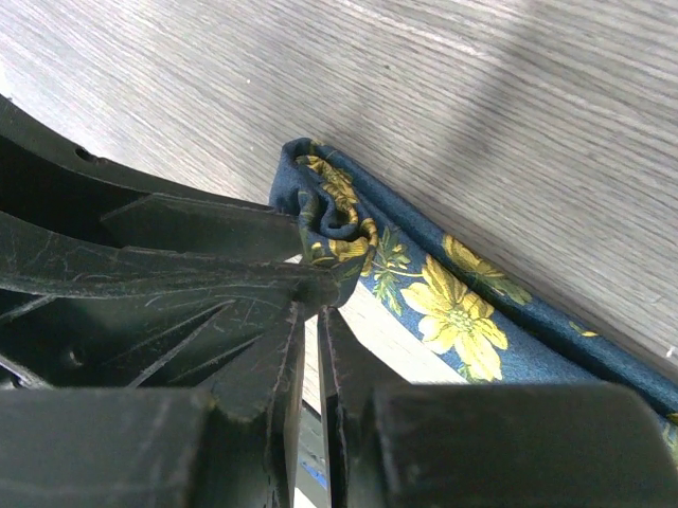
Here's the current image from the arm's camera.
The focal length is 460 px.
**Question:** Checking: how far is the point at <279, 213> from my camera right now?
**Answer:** about 16.0 centimetres

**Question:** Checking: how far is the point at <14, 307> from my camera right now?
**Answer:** about 10.2 centimetres

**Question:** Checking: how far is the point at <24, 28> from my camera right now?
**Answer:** about 30.0 centimetres

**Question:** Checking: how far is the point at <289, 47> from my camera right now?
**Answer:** about 16.5 centimetres

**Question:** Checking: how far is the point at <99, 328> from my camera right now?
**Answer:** about 11.9 centimetres

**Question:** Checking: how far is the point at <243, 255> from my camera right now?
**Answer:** about 15.7 centimetres

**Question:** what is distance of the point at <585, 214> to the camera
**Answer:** about 12.7 centimetres

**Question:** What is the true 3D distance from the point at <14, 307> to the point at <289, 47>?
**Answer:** about 12.2 centimetres

